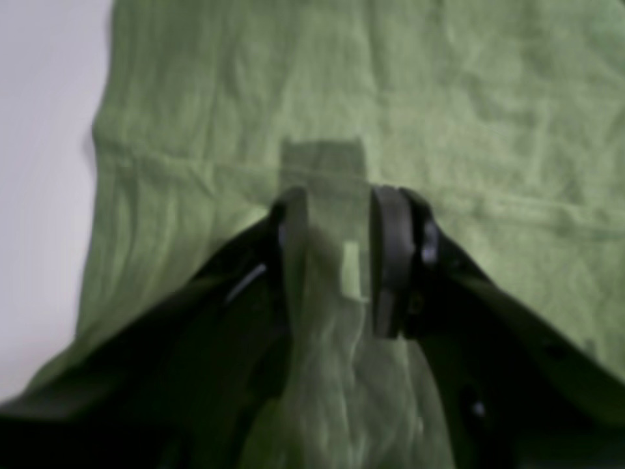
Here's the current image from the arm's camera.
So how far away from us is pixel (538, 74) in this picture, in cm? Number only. 13.5
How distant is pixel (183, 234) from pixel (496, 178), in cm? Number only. 14.0
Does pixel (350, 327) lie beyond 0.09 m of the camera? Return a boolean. True
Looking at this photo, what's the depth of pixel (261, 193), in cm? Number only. 16.4
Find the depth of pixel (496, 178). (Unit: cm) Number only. 13.2
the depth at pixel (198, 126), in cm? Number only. 18.0
